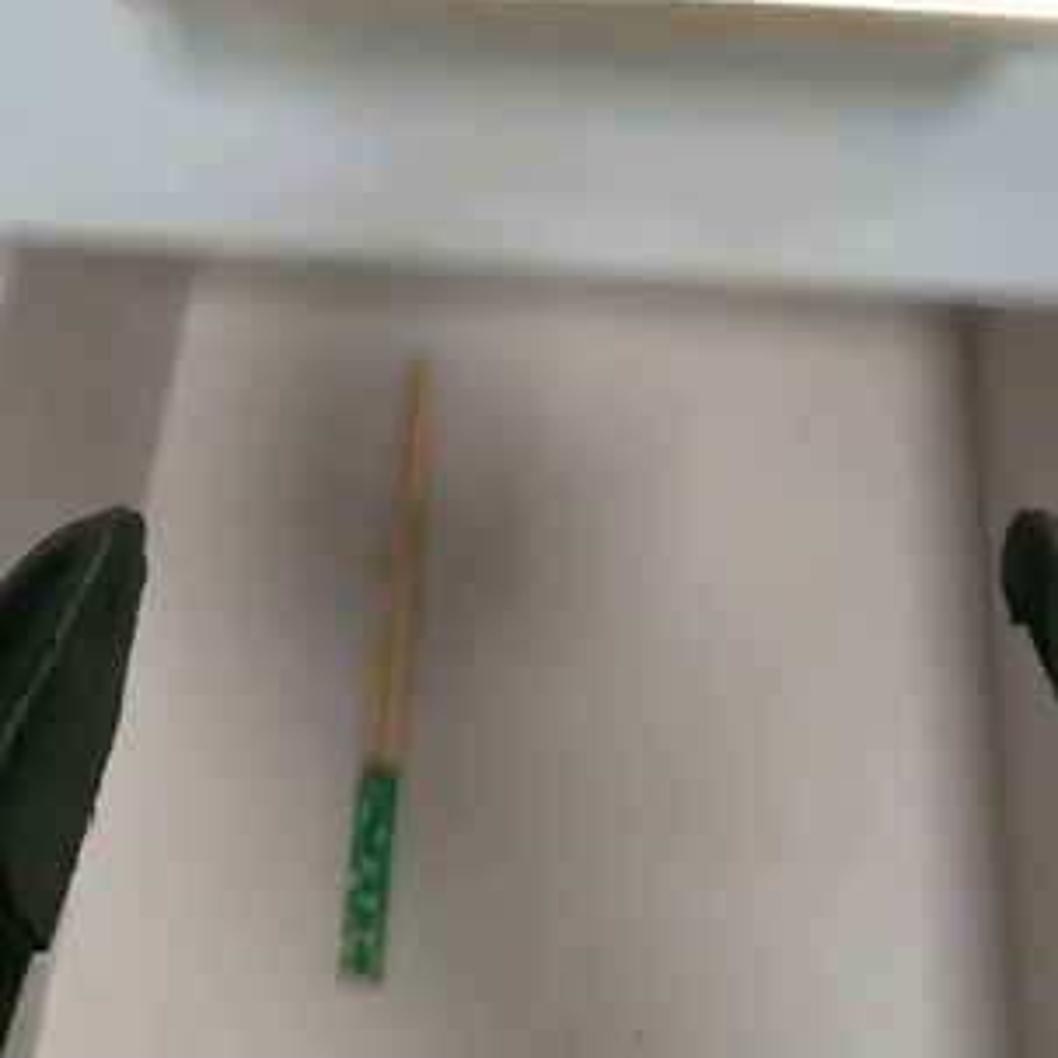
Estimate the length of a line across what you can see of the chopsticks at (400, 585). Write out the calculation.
Real span ~ 21.3 cm
Edges: (359, 978), (424, 360)
Span in pixels = sqrt((424 - 359)**2 + (978 - 360)**2) = 621 px
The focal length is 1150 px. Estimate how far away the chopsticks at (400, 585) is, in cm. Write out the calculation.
Distance from the camera = focal length * real span / span in pixels = 1150 * 21.3 / 621 = 39.4 cm
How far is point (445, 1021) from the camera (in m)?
0.367
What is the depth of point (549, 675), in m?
0.394
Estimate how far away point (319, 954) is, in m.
0.373
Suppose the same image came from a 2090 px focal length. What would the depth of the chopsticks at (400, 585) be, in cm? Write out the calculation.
Distance from the camera = focal length * real span / span in pixels = 2090 * 21.3 / 621 = 71.7 cm
